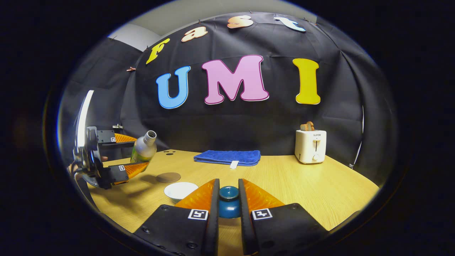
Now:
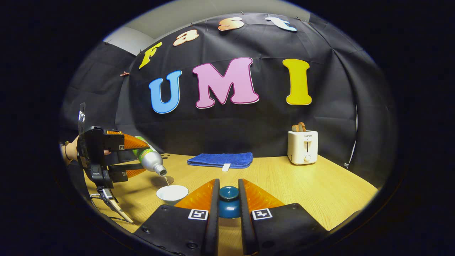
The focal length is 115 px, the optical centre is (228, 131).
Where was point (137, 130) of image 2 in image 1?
[142, 125]
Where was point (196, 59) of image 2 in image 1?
[205, 55]
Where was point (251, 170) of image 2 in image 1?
[259, 168]
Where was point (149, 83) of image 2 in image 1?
[156, 78]
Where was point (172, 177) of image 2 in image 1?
[178, 174]
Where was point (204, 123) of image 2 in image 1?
[213, 120]
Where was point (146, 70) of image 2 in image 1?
[153, 66]
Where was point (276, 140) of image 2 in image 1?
[284, 138]
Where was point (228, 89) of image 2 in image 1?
[238, 86]
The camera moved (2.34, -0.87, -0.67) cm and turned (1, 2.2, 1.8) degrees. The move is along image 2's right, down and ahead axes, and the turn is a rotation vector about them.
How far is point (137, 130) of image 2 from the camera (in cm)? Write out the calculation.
Same point in image 1: (142, 125)
Lens distortion: too large to triangulate
Depth by eye ≈ 89.8 cm
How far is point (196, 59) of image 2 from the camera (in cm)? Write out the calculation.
Same point in image 1: (205, 55)
Lens distortion: too large to triangulate
Depth by eye ≈ 63.9 cm
